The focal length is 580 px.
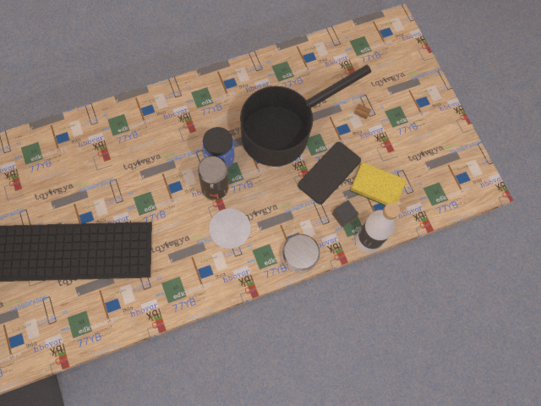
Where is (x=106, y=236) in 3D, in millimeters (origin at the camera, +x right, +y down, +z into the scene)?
(-376, 77, 1321)

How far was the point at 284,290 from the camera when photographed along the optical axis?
6.615ft

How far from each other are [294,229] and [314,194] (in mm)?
97

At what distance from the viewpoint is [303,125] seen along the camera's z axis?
4.750 feet

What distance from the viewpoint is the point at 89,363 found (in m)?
1.907

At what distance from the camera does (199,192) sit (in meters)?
1.384

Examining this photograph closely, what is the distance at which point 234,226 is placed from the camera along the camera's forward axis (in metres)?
1.356

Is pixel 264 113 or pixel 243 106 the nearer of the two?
pixel 243 106

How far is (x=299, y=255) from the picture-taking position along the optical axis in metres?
1.309

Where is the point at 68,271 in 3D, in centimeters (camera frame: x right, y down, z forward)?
(-45.6, 15.3, 129.1)

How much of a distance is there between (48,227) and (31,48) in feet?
4.094

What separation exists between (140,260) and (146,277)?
0.039 metres

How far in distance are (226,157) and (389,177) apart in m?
0.388

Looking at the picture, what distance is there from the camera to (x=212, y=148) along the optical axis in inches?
51.60

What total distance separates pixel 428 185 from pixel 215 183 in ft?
1.706

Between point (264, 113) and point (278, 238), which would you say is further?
point (264, 113)

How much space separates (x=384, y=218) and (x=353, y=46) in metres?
0.572

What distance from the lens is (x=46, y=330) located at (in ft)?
4.148

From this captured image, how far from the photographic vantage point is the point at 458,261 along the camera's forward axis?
2078 mm

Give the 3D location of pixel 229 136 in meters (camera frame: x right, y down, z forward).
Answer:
(-0.093, -0.151, 1.322)
